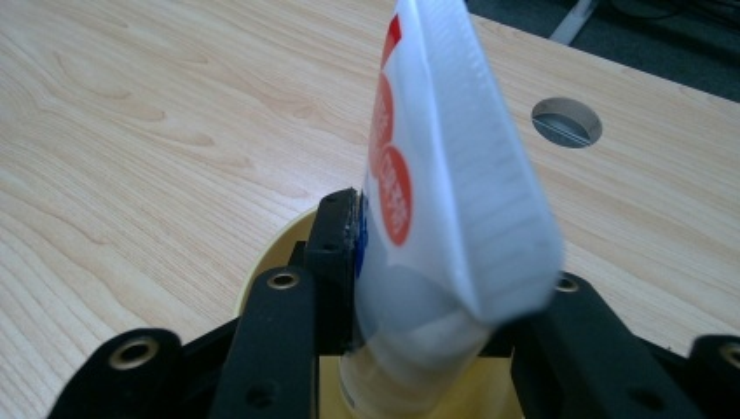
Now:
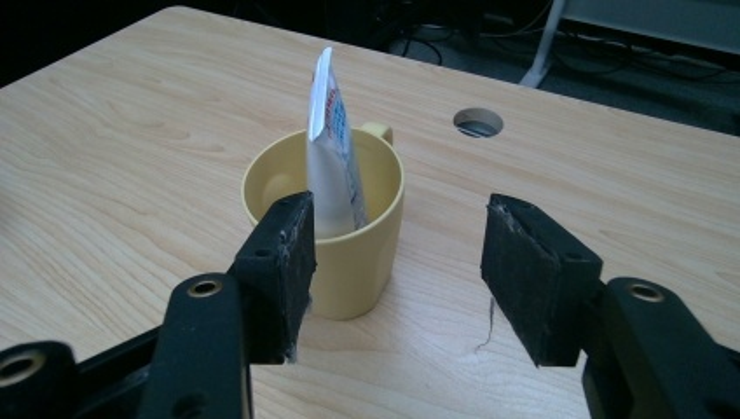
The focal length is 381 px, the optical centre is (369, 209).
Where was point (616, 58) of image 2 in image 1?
[673, 0]
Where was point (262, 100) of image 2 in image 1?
[266, 65]
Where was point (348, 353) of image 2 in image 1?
out of view
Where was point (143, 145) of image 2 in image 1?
[102, 128]
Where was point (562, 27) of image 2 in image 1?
out of view
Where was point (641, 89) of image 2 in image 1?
[697, 41]
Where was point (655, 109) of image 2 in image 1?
[710, 66]
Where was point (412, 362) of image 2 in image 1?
out of view
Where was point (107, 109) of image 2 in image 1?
[53, 65]
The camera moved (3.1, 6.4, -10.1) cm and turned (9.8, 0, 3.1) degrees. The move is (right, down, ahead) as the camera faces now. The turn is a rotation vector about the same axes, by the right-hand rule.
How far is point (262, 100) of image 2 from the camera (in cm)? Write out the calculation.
Match in image 1: (266, 65)
Lens distortion: small
Without the rotation = (266, 65) rotated by (-9.8, 0, -3.1) degrees = (265, 141)
Parallax in y = 141 − 100 = 41 px
Pixels from centre = 141 − 209 = -68 px
Depth = (focal length × move down − pixels from centre × move ahead) / parallax = (381 × 6.4 − (-68) × (-10.1)) / 41 = (2438.4 − 686.8) / 41 = 1751.6 / 41 = 42.7 cm
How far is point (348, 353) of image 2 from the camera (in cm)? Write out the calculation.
Match in image 1: out of view, so can't triangulate
Estimated depth ≈ 24.0 cm
